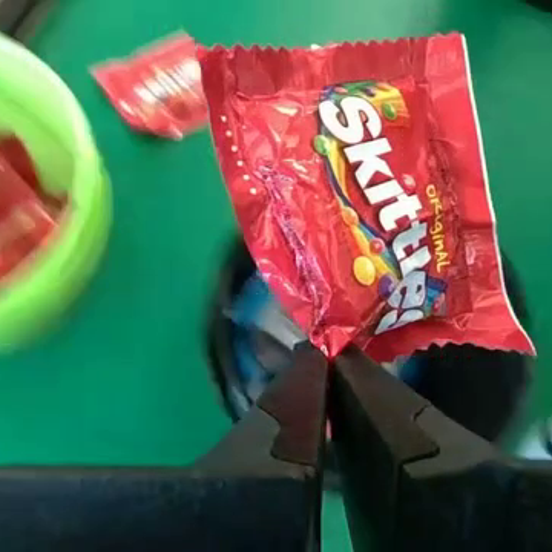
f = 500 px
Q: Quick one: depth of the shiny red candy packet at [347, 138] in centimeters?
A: Roughly 10.6 centimetres
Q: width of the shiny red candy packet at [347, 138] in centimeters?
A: Roughly 5.7 centimetres
